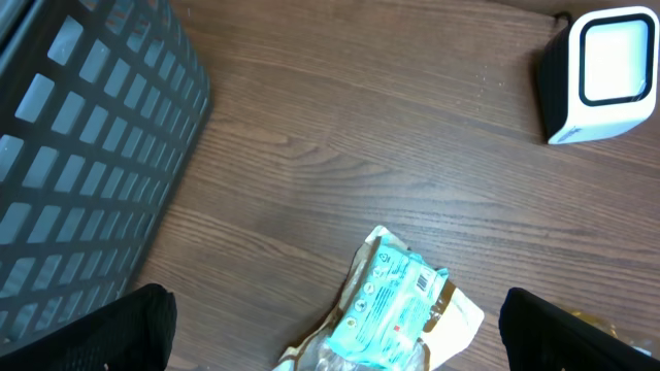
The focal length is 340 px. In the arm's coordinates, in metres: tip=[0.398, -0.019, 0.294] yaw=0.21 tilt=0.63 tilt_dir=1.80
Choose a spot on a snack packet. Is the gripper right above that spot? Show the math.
Snack packet: at (404, 319)
Spot straight below the gripper: (334, 260)
Error right in the image ≈ 0.071 m
Error up in the image ≈ -0.055 m
Image right, in the arm's axes = (cos(yaw), sin(yaw)) = (cos(0.21), sin(0.21)) = (0.978, 0.208)
Image up, in the arm's axes = (-sin(yaw), cos(yaw)) = (-0.208, 0.978)
Move = error right × image right + error up × image up = 0.071 × (0.978, 0.208) + (-0.055) × (-0.208, 0.978) = (0.081, -0.039) m
New position = tip + move = (0.398, -0.019) + (0.081, -0.039) = (0.479, -0.058) m
Length of the move = √(0.081² + (-0.039)²) = 0.090 m
Lined up (within 0.02 m)? 0.090 ≥ 0.02, so no
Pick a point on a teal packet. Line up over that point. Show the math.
Teal packet: at (376, 333)
Spot straight below the gripper: (334, 260)
Error right in the image ≈ 0.043 m
Error up in the image ≈ -0.068 m
Image right, in the arm's axes = (cos(yaw), sin(yaw)) = (cos(0.21), sin(0.21)) = (0.978, 0.208)
Image up, in the arm's axes = (-sin(yaw), cos(yaw)) = (-0.208, 0.978)
Move = error right × image right + error up × image up = 0.043 × (0.978, 0.208) + (-0.068) × (-0.208, 0.978) = (0.056, -0.058) m
New position = tip + move = (0.398, -0.019) + (0.056, -0.058) = (0.454, -0.077) m
Length of the move = √(0.056² + (-0.058)²) = 0.081 m
Lined up before the move (within 0.02 m)? 0.081 ≥ 0.02, so no
